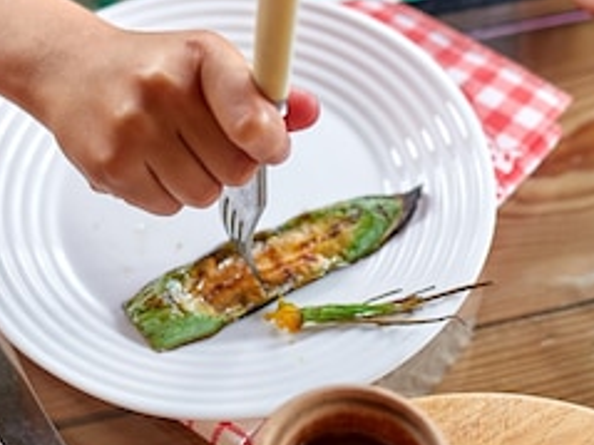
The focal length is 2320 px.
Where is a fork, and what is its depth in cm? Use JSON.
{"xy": [269, 28], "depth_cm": 88.2}
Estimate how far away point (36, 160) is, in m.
1.07
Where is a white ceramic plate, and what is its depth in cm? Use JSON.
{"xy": [115, 244], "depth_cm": 104.7}
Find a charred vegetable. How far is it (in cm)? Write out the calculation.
Location: (277, 264)
Opposite edges: (137, 326), (421, 197)
Span in pixels = √((421 - 137)² + (326 - 197)²) = 312 px
True span ≈ 13.8 cm
Distance from the camera = focal length · true span / span in pixels = 2320 · 13.8 / 312 = 102.6 cm
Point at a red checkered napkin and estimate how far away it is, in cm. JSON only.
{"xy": [466, 60], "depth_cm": 114.9}
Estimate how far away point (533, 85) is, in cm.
113.5
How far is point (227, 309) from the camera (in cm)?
101.3
